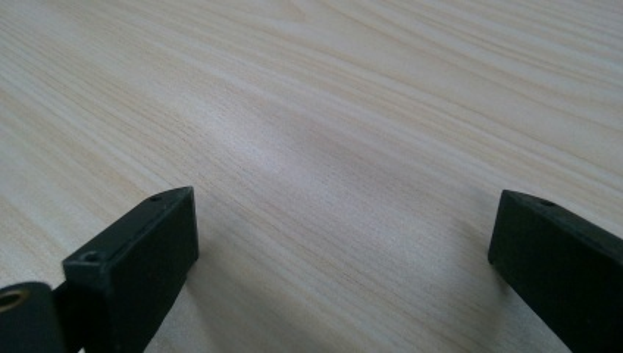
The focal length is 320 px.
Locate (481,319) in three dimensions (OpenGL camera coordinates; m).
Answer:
(0.048, -0.041, -0.090)

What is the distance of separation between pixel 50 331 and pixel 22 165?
102mm

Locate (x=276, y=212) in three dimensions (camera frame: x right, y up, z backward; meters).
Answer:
(-0.011, -0.012, -0.106)

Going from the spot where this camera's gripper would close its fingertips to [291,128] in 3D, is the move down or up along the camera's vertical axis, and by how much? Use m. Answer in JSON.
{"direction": "up", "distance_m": 0.025}

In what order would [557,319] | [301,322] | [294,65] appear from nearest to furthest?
[557,319] < [301,322] < [294,65]

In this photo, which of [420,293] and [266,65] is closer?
[420,293]

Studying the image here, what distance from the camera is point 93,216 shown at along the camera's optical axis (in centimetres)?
10.5

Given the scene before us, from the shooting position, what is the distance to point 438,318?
9.0 centimetres

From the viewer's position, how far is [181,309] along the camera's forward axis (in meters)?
0.092

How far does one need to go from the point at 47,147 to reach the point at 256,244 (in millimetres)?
88

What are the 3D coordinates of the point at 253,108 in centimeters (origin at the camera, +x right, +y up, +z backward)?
(-2.3, 2.7, -12.6)

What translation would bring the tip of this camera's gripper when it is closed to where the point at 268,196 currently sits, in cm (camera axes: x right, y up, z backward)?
(-2.3, 0.0, 0.4)

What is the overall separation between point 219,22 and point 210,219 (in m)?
0.098

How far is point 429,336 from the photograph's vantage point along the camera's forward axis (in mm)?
88

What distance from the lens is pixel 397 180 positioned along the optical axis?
0.111 m

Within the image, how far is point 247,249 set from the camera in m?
0.100

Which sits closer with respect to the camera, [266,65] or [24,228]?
[24,228]

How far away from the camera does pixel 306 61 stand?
0.138 meters

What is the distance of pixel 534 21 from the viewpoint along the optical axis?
14.8 cm

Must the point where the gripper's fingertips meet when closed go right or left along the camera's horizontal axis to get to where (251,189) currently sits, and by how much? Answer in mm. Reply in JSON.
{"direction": "left", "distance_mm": 29}

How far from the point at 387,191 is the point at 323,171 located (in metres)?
0.023

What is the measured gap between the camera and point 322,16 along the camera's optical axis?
0.495 ft

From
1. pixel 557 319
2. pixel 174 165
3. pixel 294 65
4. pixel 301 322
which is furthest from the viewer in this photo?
pixel 294 65

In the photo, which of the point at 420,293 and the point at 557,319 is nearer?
the point at 557,319

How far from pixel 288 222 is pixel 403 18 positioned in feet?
0.370

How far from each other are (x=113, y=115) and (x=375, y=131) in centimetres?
10.2

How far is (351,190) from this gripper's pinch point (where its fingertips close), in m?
0.006
